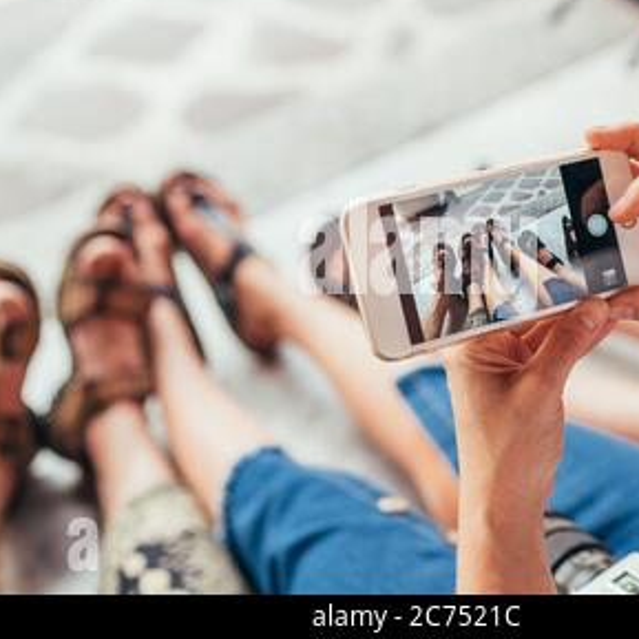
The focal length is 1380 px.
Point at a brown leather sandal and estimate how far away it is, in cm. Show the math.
Location: (80, 312)
Edge pixels: (78, 461), (113, 228)
Size in pixels = √((113 − 78)² + (461 − 228)²) = 236 px
True size ≈ 20.5 cm
Depth = focal length × true size / size in pixels = 1380 × 20.5 / 236 = 119.9 cm
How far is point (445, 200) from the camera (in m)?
0.851
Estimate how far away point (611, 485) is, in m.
1.022
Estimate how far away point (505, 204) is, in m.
0.855
